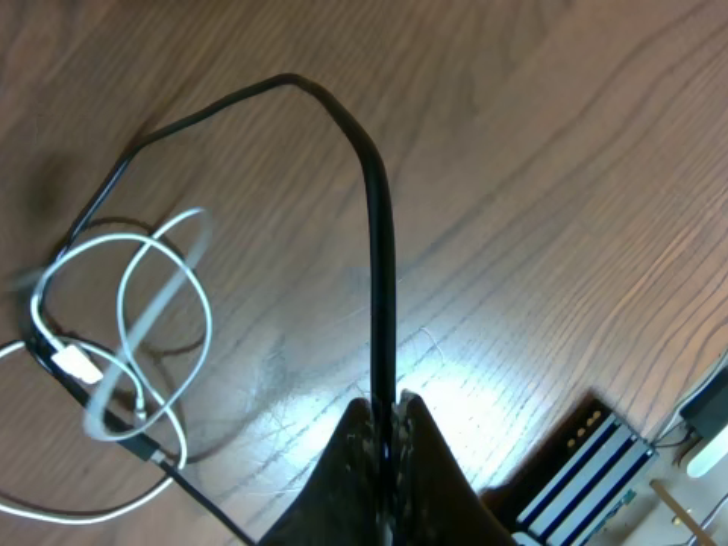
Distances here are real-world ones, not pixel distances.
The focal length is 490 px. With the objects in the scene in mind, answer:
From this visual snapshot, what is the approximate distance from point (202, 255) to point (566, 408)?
27.0 cm

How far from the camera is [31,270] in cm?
27.1

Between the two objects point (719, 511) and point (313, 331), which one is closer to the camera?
point (313, 331)

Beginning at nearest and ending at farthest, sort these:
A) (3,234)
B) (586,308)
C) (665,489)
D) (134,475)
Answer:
(3,234)
(134,475)
(586,308)
(665,489)

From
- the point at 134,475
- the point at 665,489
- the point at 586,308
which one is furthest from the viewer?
the point at 665,489

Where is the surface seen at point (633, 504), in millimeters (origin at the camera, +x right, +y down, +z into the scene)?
(812, 696, 1449)

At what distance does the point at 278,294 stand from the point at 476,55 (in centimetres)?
18.5

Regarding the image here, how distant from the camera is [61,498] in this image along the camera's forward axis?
29.9 cm

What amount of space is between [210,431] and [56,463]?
89 mm

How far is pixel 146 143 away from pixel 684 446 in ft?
5.592

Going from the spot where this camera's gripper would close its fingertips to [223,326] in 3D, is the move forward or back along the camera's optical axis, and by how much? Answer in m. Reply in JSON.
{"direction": "forward", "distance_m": 0.200}

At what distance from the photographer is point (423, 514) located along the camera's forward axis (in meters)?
0.060

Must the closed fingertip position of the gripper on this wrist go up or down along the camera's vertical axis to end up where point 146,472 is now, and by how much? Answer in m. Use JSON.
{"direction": "down", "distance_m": 0.088}

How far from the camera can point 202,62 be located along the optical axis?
0.264 meters

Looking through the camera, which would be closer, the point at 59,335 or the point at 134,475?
the point at 59,335

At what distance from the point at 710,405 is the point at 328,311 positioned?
5.186 feet

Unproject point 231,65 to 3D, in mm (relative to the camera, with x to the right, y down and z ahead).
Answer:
(-71, -112, 267)

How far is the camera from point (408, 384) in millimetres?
324

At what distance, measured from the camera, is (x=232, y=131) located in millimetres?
274

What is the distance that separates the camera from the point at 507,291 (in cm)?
32.3

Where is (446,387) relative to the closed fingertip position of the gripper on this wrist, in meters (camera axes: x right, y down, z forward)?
(0.053, 0.043, 0.235)

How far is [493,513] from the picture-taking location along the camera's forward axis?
0.356 meters

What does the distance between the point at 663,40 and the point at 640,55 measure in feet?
0.061

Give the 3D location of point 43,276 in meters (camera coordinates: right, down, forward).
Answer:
(-0.175, 0.002, 0.272)

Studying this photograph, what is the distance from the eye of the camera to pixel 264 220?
0.287m

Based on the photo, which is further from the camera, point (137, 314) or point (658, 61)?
point (658, 61)

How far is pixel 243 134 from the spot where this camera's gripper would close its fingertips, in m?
0.223
